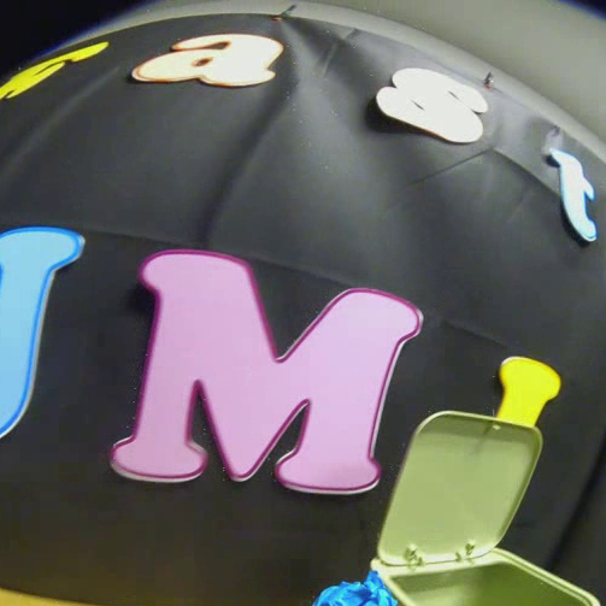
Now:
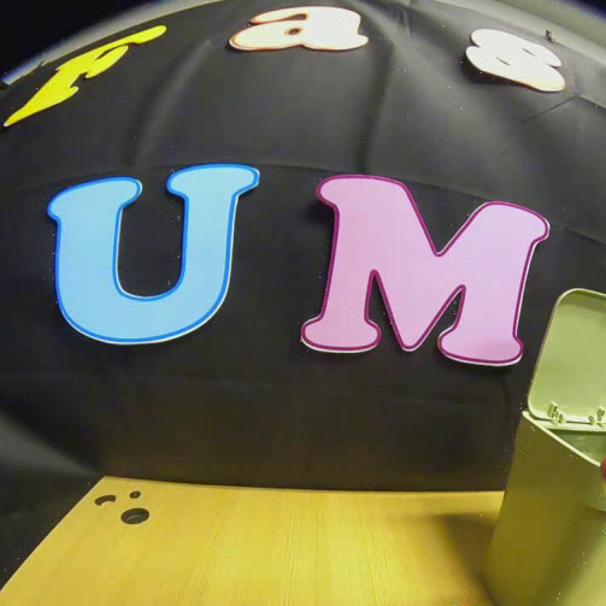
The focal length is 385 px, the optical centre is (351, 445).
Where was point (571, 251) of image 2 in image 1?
[445, 348]
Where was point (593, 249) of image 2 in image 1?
[471, 345]
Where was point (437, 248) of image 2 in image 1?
[278, 352]
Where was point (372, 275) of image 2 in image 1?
[196, 386]
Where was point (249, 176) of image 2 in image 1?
[72, 246]
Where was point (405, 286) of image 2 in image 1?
[236, 400]
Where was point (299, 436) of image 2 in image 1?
[121, 564]
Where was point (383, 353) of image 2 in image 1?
[210, 482]
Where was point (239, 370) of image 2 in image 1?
[49, 488]
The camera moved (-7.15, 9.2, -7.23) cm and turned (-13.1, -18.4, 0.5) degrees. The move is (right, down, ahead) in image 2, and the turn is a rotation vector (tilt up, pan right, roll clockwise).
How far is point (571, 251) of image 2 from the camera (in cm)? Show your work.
In image 1: (445, 348)
Lens distortion: too large to triangulate
Depth by eye ≈ 46.6 cm
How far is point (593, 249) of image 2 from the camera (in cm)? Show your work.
In image 1: (471, 345)
Lens distortion: too large to triangulate
Depth by eye ≈ 46.3 cm
